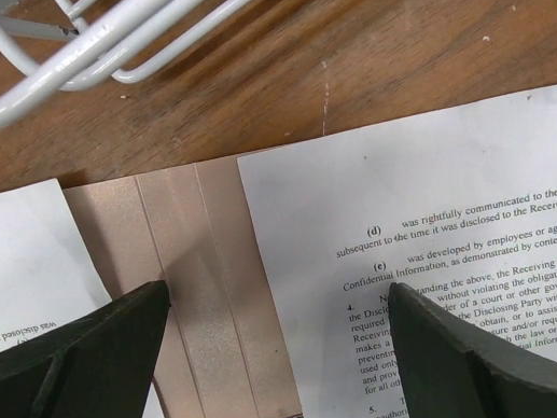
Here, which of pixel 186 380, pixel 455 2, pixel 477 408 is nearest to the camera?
pixel 477 408

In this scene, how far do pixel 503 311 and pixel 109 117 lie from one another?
0.148 metres

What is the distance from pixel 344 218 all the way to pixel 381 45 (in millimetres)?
55

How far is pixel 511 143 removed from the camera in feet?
0.428

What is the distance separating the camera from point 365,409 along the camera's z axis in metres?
0.152

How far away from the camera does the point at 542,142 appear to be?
0.130 m

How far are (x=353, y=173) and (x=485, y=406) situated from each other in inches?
3.12

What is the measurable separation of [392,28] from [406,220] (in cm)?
6.0

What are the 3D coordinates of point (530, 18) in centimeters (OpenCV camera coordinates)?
(7.6, -5.7, 12.4)

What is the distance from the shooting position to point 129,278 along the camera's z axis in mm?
146

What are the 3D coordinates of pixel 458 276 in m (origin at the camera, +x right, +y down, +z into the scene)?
(0.062, 0.023, 0.140)

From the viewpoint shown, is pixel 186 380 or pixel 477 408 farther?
pixel 186 380

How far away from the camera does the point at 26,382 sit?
0.238 ft

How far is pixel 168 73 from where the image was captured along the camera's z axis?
0.435ft

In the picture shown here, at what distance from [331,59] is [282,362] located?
4.10 inches

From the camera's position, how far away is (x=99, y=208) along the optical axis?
14.2 cm

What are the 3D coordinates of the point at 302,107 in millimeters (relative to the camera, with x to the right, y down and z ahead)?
(8, -32, 133)

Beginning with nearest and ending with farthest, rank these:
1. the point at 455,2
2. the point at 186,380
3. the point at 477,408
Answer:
1. the point at 477,408
2. the point at 455,2
3. the point at 186,380

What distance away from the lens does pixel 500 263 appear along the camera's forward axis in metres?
0.138

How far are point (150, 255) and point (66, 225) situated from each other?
0.029m

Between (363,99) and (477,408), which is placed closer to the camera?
(477,408)

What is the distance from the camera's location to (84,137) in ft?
0.453

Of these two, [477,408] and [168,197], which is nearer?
[477,408]
